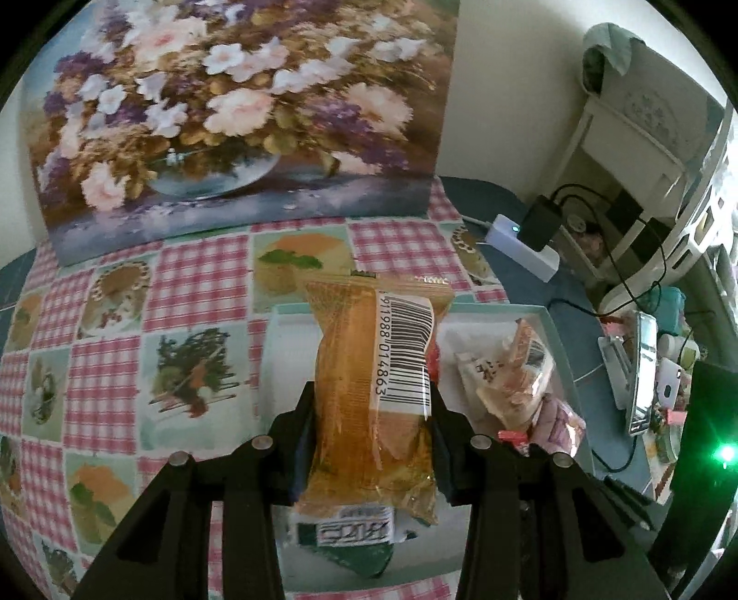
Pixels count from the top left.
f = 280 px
In this picture, how far from the camera is the long orange bread packet at 369,369 in inches? No need to be exact. 4 in
what is distance of the point at 608,269 to the camera
I need it in inches. No need to be exact. 14 in
How much farther into the scene does the point at 508,410 lie than the point at 426,351 in inches? No need to be exact. 3 in
Give me the range from the camera to the point at 291,292. I need it in inches. No need to be exact. 11 in
Distance of the point at 246,341 from the lens in inches? No need to be exact. 10 in
